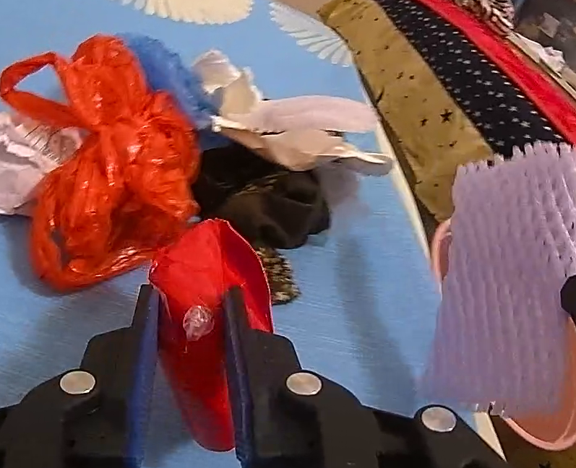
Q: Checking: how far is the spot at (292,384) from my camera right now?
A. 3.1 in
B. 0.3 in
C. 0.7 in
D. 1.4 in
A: A.
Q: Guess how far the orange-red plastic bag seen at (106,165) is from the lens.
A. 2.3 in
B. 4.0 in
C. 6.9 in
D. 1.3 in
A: C.
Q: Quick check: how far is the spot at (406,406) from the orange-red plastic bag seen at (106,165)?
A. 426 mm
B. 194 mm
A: B.
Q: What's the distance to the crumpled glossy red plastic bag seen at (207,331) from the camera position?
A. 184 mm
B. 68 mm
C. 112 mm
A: C.
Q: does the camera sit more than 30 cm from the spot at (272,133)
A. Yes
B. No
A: B.
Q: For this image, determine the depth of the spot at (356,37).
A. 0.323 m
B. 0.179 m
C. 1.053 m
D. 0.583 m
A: C.
